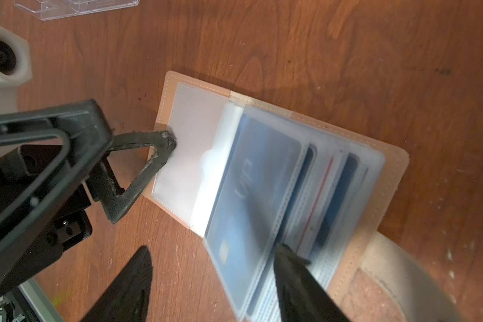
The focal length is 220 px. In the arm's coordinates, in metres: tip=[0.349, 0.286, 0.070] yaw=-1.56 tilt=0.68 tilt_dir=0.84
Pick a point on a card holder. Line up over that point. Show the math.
Card holder: at (196, 131)
Where the gripper would land: (241, 233)
Offset right in the picture ≈ -0.049 m
Offset up in the picture ≈ 0.051 m
Picture right, in the arm's axes = (cos(yaw), sin(yaw)) = (cos(-1.56), sin(-1.56)) = (0.011, -1.000)
Picture up, in the arm's axes = (-sin(yaw), cos(yaw)) = (1.000, 0.011)
Move = offset right * picture right + offset up * picture up = -0.049 * (0.011, -1.000) + 0.051 * (1.000, 0.011) = (0.050, 0.050) m
Goal = tip + move = (0.349, 0.286) + (0.050, 0.050) = (0.399, 0.336) m
Length of the move = sqrt(0.050^2 + 0.050^2) = 0.071 m
Lined up to begin with (within 0.02 m)? 0.071 >= 0.02, so no
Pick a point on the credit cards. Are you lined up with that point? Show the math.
Credit cards: at (257, 185)
Where the gripper would land: (241, 233)
Offset right in the picture ≈ 0.007 m
Offset up in the picture ≈ 0.025 m
Picture right, in the arm's axes = (cos(yaw), sin(yaw)) = (cos(-1.56), sin(-1.56)) = (0.011, -1.000)
Picture up, in the arm's axes = (-sin(yaw), cos(yaw)) = (1.000, 0.011)
Move = offset right * picture right + offset up * picture up = 0.007 * (0.011, -1.000) + 0.025 * (1.000, 0.011) = (0.025, -0.007) m
Goal = tip + move = (0.349, 0.286) + (0.025, -0.007) = (0.374, 0.279) m
Length of the move = sqrt(0.025^2 + (-0.007)^2) = 0.026 m
Lined up (within 0.02 m)? 0.026 >= 0.02, so no
